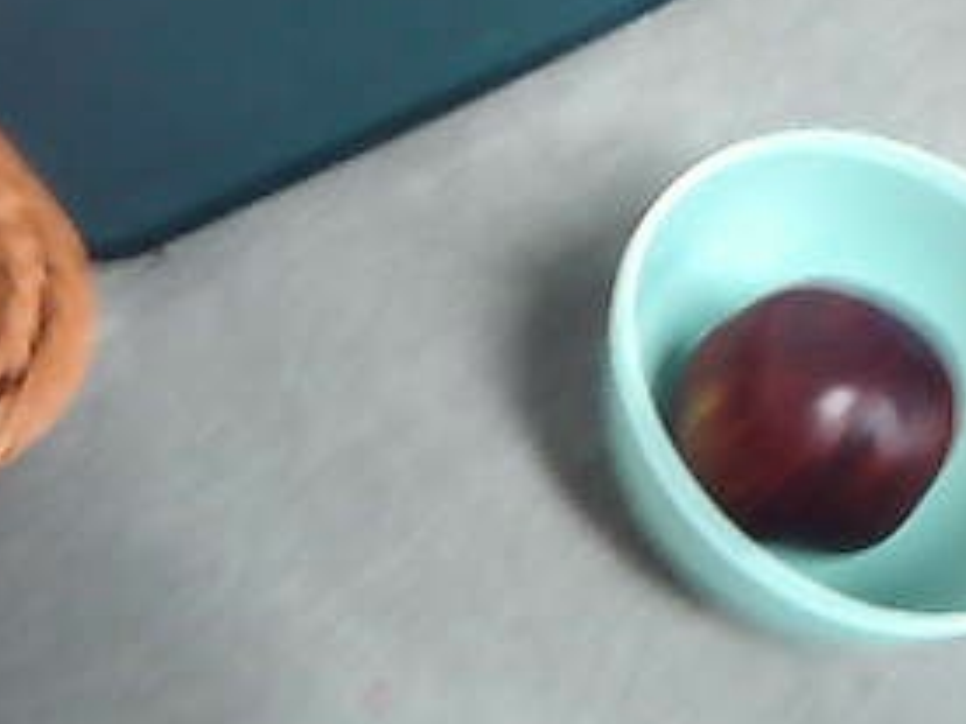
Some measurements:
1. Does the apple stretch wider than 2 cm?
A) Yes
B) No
A) Yes
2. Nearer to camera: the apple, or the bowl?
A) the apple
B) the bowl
A) the apple
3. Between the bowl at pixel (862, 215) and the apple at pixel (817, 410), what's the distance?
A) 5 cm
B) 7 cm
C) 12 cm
B) 7 cm
